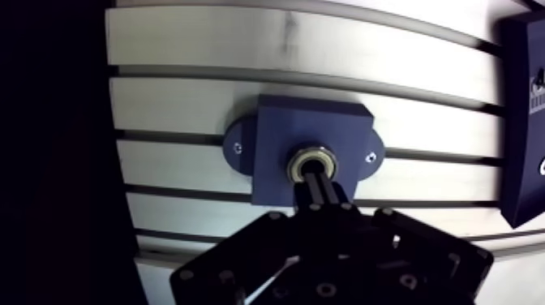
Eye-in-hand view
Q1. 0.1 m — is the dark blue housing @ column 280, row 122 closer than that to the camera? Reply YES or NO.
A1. NO.

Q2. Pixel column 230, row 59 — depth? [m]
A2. About 0.195 m.

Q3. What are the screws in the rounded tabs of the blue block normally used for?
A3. They are used to fasten a part firmly to a surface.

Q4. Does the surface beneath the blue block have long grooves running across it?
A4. Yes, it has several grooves.

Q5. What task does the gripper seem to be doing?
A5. Inserting or removing a ring-shaped metal part

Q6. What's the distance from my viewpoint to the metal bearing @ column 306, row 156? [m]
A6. About 0.195 m.

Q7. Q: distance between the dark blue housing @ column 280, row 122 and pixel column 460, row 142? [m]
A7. About 0.161 m.

